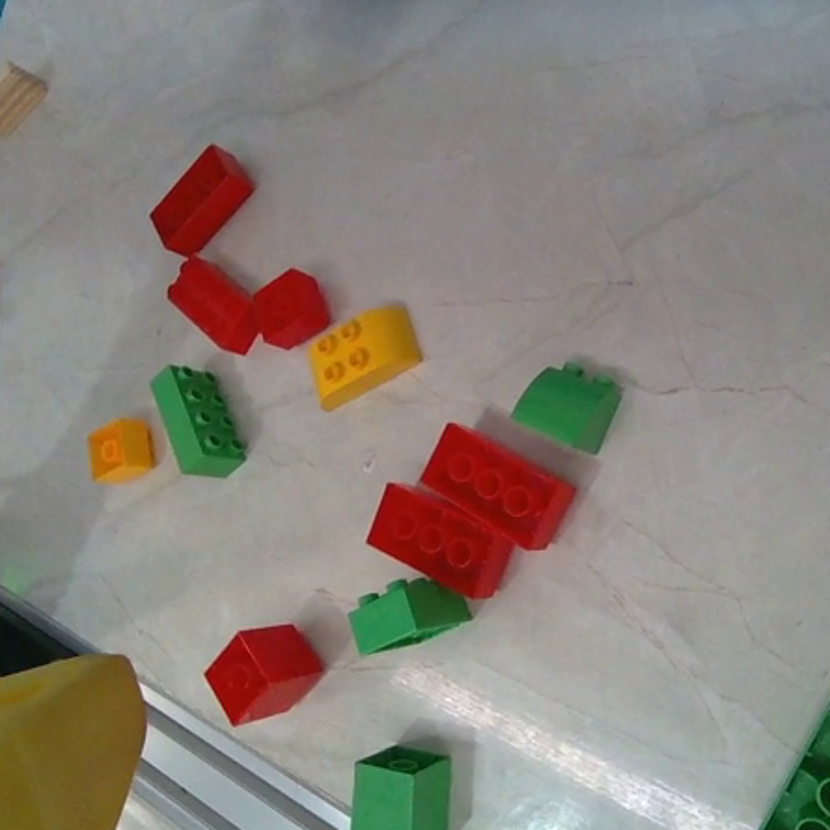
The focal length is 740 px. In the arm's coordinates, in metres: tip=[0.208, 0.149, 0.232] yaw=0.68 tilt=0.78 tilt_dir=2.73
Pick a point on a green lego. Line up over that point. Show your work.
Green lego: at (823, 795)
Spot straight below the gripper: (736, 612)
Offset right in the image ≈ 0.027 m
Offset up in the image ≈ -0.060 m
Image right, in the arm's axes = (cos(yaw), sin(yaw)) = (cos(0.68), sin(0.68)) = (0.778, 0.629)
Image up, in the arm's axes = (-sin(yaw), cos(yaw)) = (-0.629, 0.778)
Move = offset right × image right + offset up × image up = 0.027 × (0.778, 0.629) + (-0.060) × (-0.629, 0.778) = (0.059, -0.030) m
Target = tip + move = (0.208, 0.149) + (0.059, -0.030) = (0.267, 0.119) m
Length of the move = √(0.059² + (-0.030)²) = 0.066 m
Lined up before moving (within 0.02 m)? 0.066 ≥ 0.02, so no
